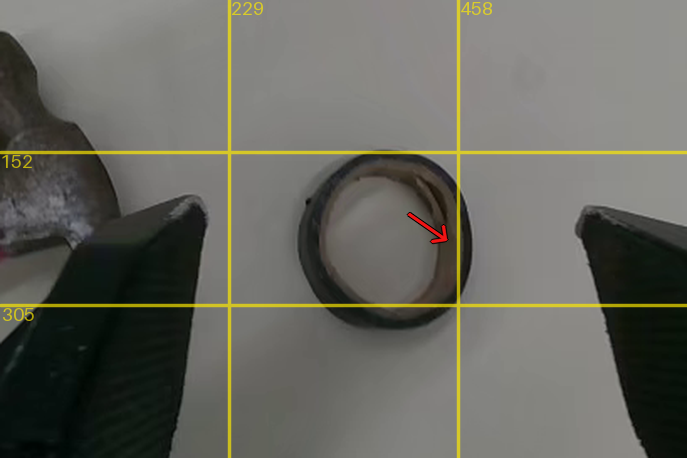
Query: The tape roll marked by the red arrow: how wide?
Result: 0.041 metres.
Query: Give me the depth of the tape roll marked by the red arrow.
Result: 0.162 metres.
